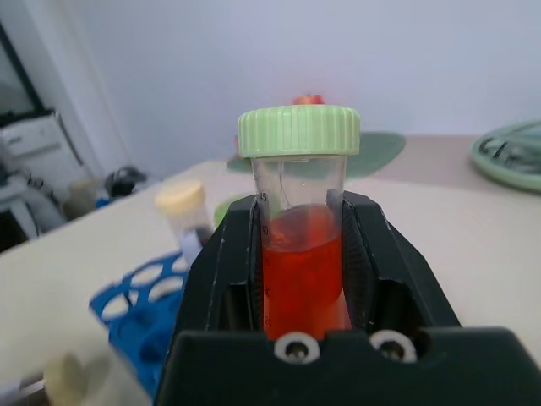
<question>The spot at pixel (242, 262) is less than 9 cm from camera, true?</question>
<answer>Yep.</answer>
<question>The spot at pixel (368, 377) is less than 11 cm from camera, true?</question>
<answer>Yep.</answer>
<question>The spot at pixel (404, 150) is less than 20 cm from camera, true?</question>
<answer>Nope.</answer>
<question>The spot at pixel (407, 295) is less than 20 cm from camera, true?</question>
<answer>Yep.</answer>
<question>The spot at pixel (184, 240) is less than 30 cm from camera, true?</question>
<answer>Yep.</answer>
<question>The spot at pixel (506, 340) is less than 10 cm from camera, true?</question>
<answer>Yep.</answer>
